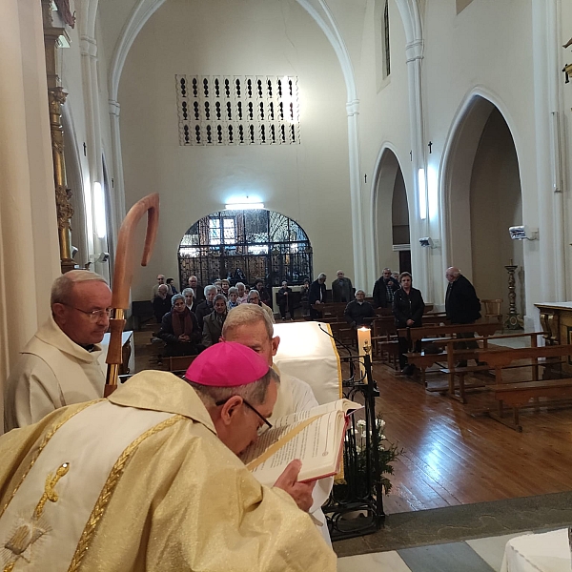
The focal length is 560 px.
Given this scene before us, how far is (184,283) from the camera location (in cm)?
1673

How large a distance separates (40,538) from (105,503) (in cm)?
14

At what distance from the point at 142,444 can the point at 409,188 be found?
41.9 feet

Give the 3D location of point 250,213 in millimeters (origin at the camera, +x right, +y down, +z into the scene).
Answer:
(-1092, -2227, 17078)

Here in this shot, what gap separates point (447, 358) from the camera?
6742mm

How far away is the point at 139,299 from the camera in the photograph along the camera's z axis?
16078mm

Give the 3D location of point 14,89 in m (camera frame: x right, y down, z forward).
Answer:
(-1.14, -0.83, 2.35)

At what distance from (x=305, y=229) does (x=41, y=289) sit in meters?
14.8

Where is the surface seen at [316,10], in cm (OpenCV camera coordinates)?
(89, -814, 1650)

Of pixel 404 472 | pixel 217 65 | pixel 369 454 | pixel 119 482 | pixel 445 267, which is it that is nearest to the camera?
pixel 119 482

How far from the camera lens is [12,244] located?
2.32 meters

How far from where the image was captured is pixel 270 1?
1669 centimetres

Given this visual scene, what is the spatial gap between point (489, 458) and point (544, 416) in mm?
1419

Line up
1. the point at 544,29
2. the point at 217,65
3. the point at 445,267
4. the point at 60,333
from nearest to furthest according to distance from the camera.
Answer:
the point at 60,333, the point at 544,29, the point at 445,267, the point at 217,65

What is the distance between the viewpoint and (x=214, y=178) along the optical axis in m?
16.8

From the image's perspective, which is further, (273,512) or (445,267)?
(445,267)

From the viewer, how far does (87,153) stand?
10.6 meters

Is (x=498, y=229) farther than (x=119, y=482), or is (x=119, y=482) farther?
(x=498, y=229)

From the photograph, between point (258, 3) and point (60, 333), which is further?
point (258, 3)

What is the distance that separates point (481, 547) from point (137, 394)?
8.09 feet

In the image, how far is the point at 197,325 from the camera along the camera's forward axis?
7332mm

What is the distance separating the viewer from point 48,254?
9.27ft

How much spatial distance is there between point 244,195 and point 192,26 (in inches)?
203
